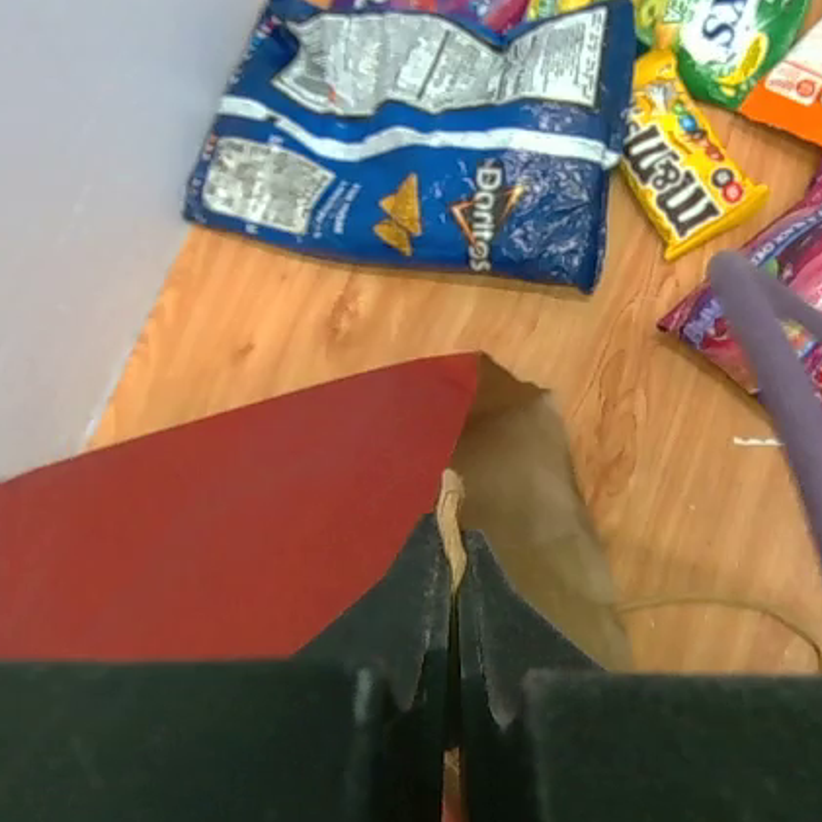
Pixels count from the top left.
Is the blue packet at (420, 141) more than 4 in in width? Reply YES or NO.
YES
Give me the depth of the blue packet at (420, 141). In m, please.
0.447 m
